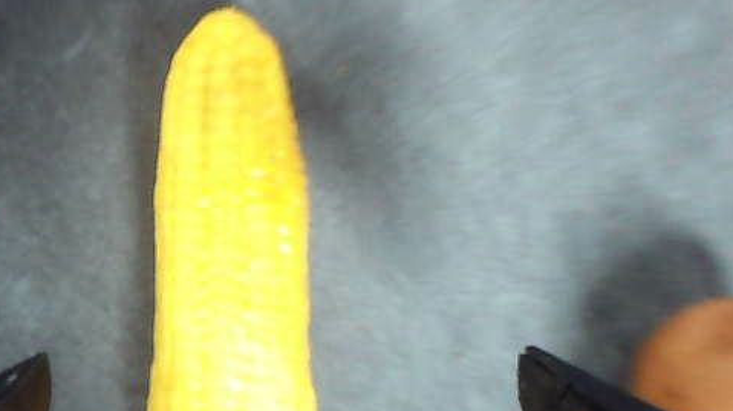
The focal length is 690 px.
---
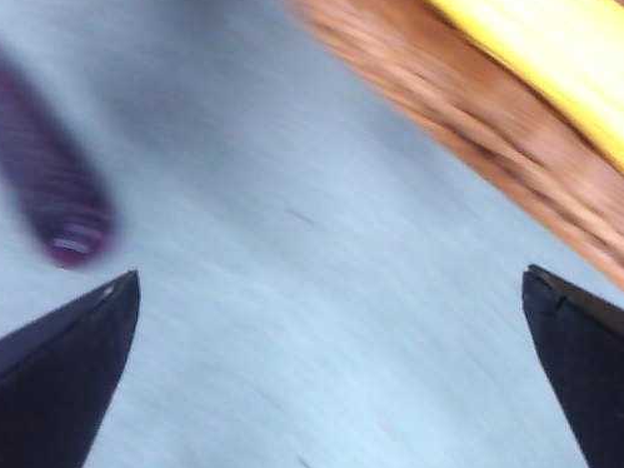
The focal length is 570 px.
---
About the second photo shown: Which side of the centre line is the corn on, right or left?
right
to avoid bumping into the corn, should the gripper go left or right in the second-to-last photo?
right
